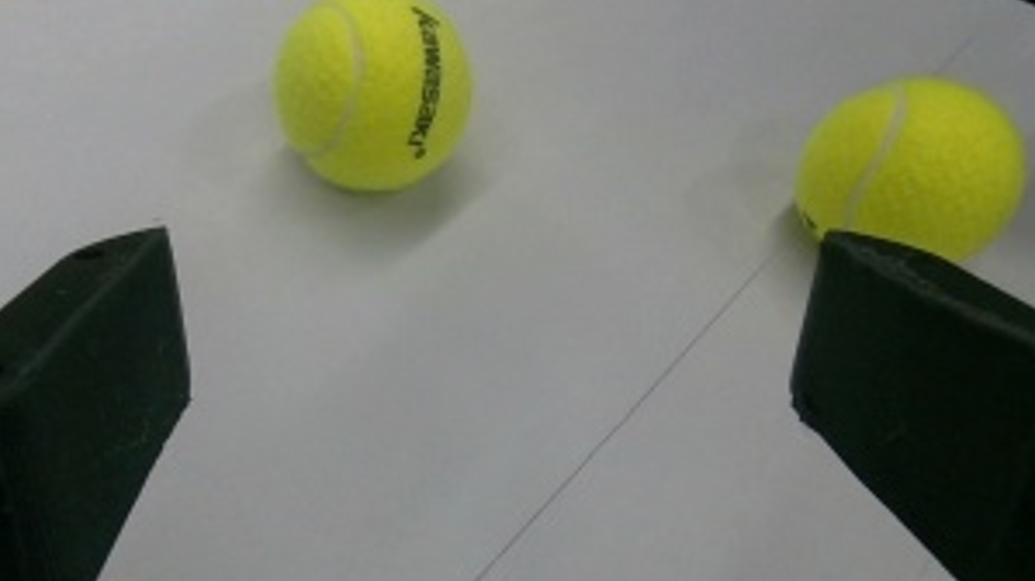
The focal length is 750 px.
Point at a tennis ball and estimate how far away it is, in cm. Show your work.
Position in the image: (375, 81)
Edge pixels: (275, 86), (469, 86)
Apparent span = 469 − 275 = 194 px
Actual span ≈ 6.1 cm
Distance from the camera = focal length × actual span / apparent span = 750 × 6.1 / 194 = 23.6 cm
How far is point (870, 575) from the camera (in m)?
0.215
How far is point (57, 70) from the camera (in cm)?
28.7
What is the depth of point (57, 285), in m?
0.083
